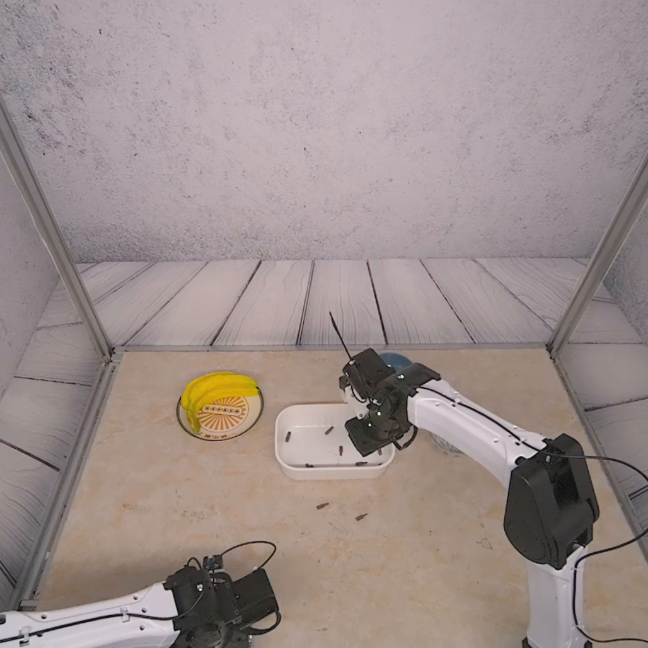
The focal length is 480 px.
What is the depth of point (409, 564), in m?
0.874
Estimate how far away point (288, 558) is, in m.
0.883
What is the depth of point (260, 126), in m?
0.866
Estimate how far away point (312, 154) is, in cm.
90.6
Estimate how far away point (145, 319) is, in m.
1.207
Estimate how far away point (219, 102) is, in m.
0.835
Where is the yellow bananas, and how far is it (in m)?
(200, 390), 1.075 m
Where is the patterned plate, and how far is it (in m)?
(220, 419), 1.083 m
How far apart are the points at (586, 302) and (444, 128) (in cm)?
56.0
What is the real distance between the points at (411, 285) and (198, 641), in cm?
86.7
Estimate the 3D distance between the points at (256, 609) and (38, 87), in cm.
91.3
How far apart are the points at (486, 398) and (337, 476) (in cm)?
43.1
